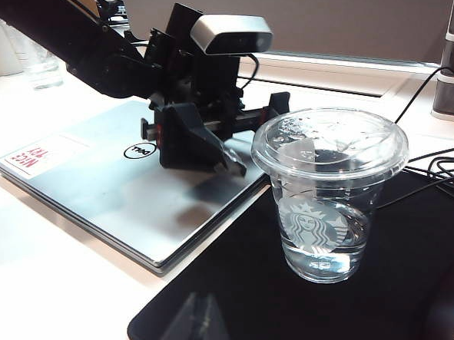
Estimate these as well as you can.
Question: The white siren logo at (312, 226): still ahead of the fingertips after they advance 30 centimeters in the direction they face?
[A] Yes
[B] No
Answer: [B]

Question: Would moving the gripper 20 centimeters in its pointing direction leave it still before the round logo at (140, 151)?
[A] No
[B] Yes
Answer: [B]

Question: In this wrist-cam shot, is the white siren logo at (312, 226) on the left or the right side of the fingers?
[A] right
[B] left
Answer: [A]

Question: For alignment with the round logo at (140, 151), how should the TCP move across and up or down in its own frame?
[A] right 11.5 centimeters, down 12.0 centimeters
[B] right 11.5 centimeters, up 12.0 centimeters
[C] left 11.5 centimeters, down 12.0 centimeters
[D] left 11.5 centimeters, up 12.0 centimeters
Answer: [C]

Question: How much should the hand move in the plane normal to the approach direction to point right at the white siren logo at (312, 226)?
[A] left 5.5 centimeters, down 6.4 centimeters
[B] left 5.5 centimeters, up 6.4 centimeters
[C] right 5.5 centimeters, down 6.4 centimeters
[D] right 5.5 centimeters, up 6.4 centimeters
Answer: [C]

